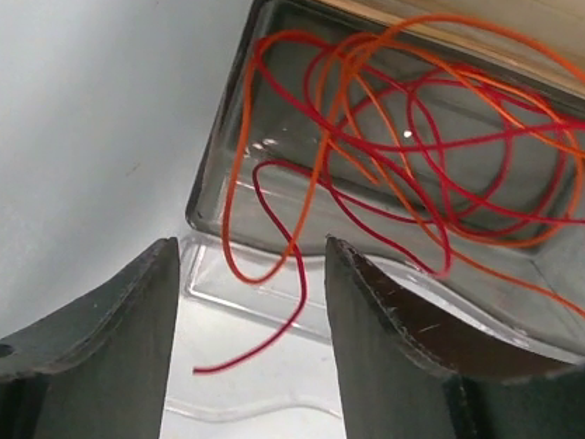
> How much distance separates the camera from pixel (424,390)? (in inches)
Roughly 2.5 inches.
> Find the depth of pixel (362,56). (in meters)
Its depth is about 0.216 meters.
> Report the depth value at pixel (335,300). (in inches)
Pixel (335,300) sits about 4.9 inches away.
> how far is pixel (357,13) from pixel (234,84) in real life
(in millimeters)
It's about 40 millimeters.
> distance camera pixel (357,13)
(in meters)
The camera is 0.153 meters from pixel (357,13).
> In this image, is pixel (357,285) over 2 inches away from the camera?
yes
